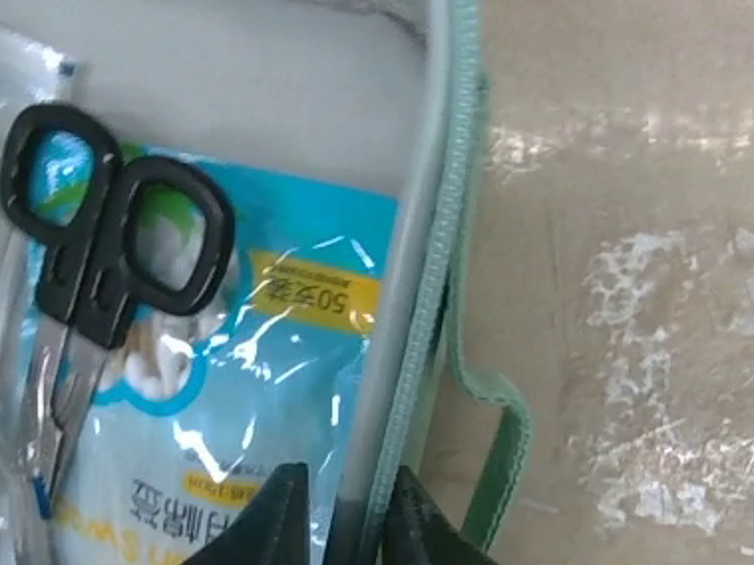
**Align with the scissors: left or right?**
Left, that's it.

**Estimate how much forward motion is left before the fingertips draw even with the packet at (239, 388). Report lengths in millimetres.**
Estimated 30 mm.

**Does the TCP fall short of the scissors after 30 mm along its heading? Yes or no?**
yes

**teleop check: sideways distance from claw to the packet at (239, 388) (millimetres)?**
Looks like 24 mm to the left.

